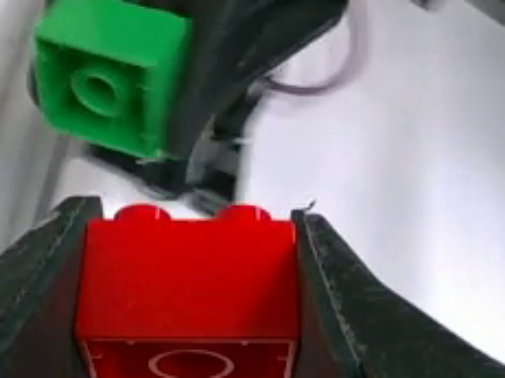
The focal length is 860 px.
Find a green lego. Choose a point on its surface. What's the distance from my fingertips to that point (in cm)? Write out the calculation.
Where the fingertips would meet: at (192, 226), depth ≈ 14.9 cm
Green lego: at (108, 55), depth ≈ 19.4 cm
Forward = object depth − fingertip depth = 19.4 − 14.9 = 4.5 cm
Right of the fingertips ≈ -2.1 cm
Down from the fingertips ≈ -3.3 cm
Total distance = √(forward² + right² + down²) = √(4.5² + (-2.1)² + (-3.3)²) = 6.0 cm
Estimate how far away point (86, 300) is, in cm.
12.4
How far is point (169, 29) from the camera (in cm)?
20.1
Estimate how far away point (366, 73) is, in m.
0.754
